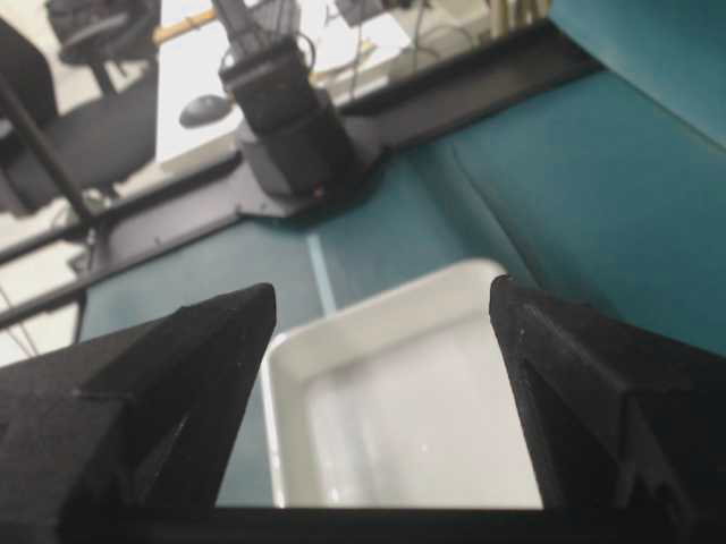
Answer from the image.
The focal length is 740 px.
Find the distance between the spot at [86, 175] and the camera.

69in.

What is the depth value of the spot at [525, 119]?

32in.

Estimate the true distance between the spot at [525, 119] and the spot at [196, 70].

33in.

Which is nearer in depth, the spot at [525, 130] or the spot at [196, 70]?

The spot at [525, 130].

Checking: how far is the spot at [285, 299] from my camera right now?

29in.

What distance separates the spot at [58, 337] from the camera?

33in.

